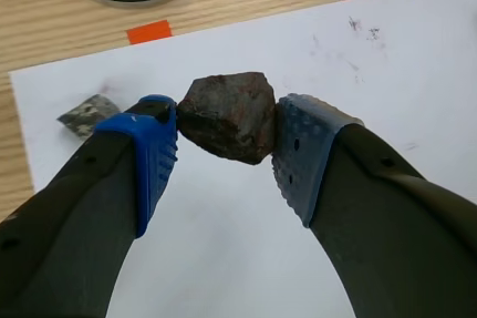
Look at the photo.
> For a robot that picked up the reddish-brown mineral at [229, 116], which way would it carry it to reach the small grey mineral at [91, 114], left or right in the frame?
left
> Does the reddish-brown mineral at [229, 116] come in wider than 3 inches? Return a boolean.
False
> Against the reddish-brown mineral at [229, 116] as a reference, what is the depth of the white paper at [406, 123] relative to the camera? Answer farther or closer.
farther
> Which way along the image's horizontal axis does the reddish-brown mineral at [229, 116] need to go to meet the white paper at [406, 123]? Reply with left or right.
right
